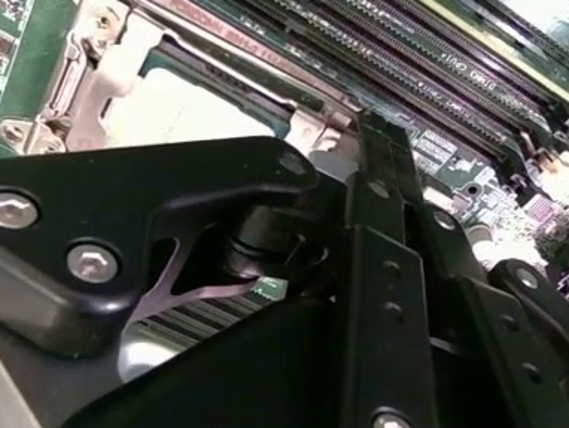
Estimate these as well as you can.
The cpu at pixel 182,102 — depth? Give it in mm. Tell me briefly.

Relative to the camera, the cpu at pixel 182,102 sits at a depth of 160mm.

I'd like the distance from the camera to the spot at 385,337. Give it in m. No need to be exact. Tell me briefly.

The spot at 385,337 is at a depth of 0.08m.

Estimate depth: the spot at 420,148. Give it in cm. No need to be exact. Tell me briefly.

The camera is separated from the spot at 420,148 by 17cm.

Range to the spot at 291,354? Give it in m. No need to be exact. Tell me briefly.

Looking through the camera, the spot at 291,354 is about 0.08m away.

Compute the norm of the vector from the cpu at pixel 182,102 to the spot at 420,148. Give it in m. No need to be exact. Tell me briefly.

The cpu at pixel 182,102 and the spot at 420,148 sit about 0.07m from each other.

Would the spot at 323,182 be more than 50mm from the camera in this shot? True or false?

true

